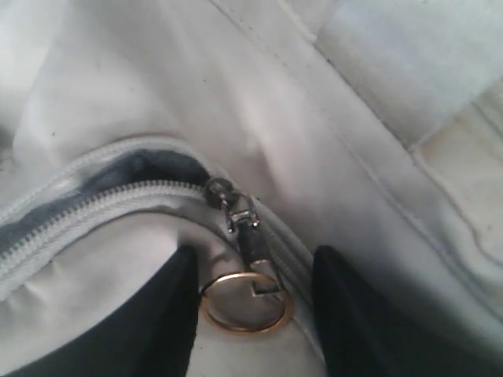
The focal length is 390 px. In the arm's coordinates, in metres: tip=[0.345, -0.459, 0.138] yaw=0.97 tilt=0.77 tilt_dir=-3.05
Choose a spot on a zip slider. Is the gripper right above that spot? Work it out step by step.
Zip slider: at (223, 196)
Spot straight below the gripper: (255, 274)
Gap right in the picture ≈ -0.002 m
Gap up in the picture ≈ 0.022 m
Picture right, in the arm's axes = (cos(yaw), sin(yaw)) = (cos(0.97), sin(0.97)) = (0.565, 0.825)
Picture up, in the arm's axes = (-sin(yaw), cos(yaw)) = (-0.825, 0.565)
Move = gap right · picture right + gap up · picture up = -0.002 · (0.565, 0.825) + 0.022 · (-0.825, 0.565) = (-0.019, 0.011) m
New position = tip + move = (0.345, -0.459) + (-0.019, 0.011) = (0.326, -0.448) m
Distance to move = √((-0.019)² + 0.011²) = 0.022 m
Lined up (within 0.02 m)? 0.022 ≥ 0.02, so no
